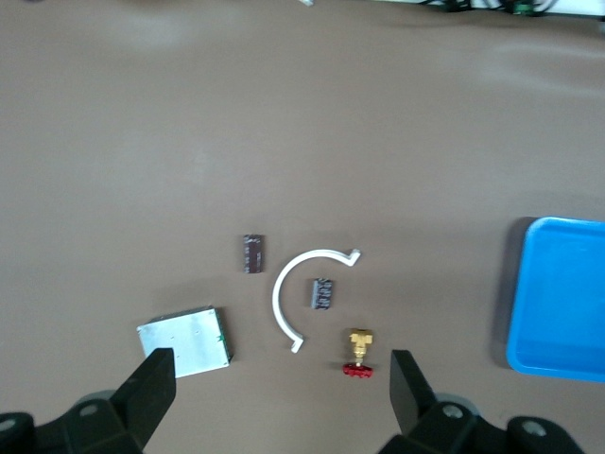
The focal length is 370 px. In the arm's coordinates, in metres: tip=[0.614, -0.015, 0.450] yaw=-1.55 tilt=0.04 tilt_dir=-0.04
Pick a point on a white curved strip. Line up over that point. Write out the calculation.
White curved strip: at (337, 255)
Spot straight below the gripper: (299, 257)
Gap right in the image ~ 0.061 m
Gap up in the image ~ 0.002 m
Image right, in the arm's axes = (cos(yaw), sin(yaw)) = (cos(-1.55), sin(-1.55)) = (0.021, -1.000)
Image up, in the arm's axes = (-sin(yaw), cos(yaw)) = (1.000, 0.021)
Move = gap right * image right + gap up * image up = 0.061 * (0.021, -1.000) + 0.002 * (1.000, 0.021) = (0.003, -0.061) m
New position = tip + move = (0.614, -0.015) + (0.003, -0.061) = (0.617, -0.076) m
Length of the move = sqrt(0.003**2 + (-0.061)**2) = 0.061 m
Lined up before the move (within 0.02 m)? 0.061 >= 0.02, so no
